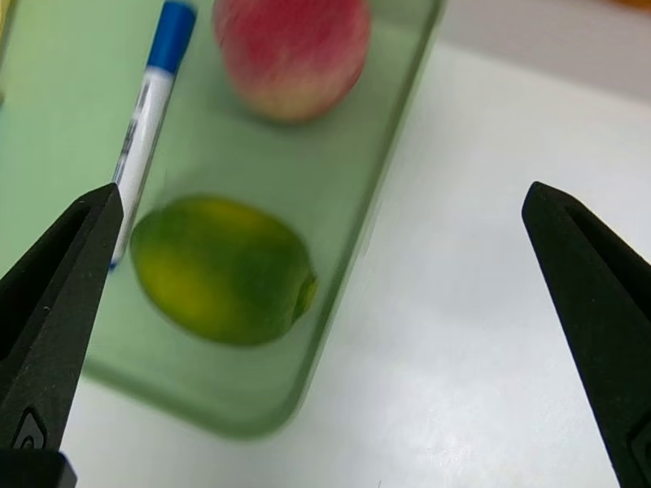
- Splitting the image down the middle, would the left piece hold more or less of the lime than the right piece?
a. less b. more
- b.
- If you index the photo as a matrix with rows counted from the top, does the peach sit in an earlier row than the lime?
a. no b. yes
- b.
